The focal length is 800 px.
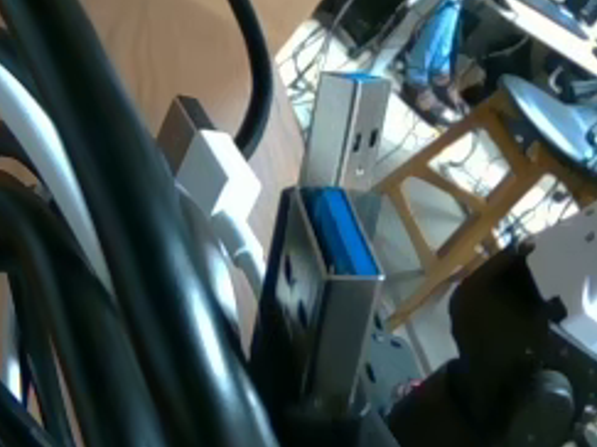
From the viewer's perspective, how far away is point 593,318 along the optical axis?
1.328 feet

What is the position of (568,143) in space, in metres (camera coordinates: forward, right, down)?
(2.173, 0.723, -0.218)

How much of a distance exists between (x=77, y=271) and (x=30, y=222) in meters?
0.011

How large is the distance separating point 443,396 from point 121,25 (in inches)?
18.30

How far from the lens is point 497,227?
8.113 ft

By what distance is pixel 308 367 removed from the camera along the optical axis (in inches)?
3.25

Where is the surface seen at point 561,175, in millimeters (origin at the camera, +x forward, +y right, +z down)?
(2168, 699, -132)

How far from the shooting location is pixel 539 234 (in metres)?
0.440

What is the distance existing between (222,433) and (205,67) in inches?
29.16

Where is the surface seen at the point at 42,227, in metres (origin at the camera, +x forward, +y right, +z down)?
(0.084, -0.027, 0.000)

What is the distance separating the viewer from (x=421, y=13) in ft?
9.875

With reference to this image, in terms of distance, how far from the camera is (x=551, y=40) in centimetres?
282.8

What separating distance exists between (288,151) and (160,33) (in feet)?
0.563

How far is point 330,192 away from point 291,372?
0.064 ft

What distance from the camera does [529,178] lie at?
2267mm

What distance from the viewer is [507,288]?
437 millimetres

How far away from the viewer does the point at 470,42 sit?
304.2 centimetres
